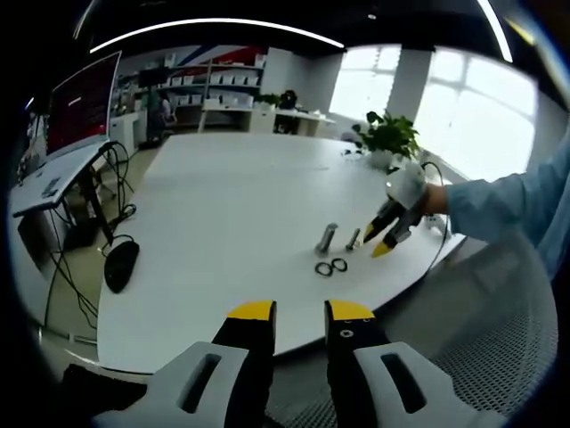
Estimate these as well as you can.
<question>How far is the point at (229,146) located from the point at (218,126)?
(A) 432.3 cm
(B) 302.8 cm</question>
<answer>(A)</answer>
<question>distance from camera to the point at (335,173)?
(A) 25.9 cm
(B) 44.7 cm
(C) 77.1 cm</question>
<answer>(C)</answer>
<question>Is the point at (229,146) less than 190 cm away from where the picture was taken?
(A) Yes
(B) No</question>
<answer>(A)</answer>
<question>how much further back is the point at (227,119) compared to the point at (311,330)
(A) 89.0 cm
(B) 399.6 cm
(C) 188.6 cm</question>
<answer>(B)</answer>
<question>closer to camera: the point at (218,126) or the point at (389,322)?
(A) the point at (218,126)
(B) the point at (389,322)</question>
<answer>(B)</answer>
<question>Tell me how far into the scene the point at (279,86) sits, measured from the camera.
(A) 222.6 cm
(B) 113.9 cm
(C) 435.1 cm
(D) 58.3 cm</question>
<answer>(C)</answer>
